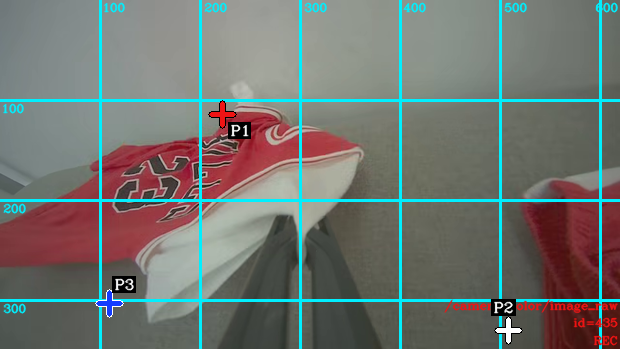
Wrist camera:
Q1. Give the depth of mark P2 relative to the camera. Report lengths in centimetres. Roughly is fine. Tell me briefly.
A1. Relative to the camera, mark P2 sits at a depth of 12 centimetres.

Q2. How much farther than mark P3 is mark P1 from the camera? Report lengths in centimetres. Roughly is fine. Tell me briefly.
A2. The depth of mark P1 exceeds that of mark P3 by 25 centimetres.

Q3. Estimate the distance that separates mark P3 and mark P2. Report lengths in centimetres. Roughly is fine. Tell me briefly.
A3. The actual distance between mark P3 and mark P2 is close to 29 centimetres.

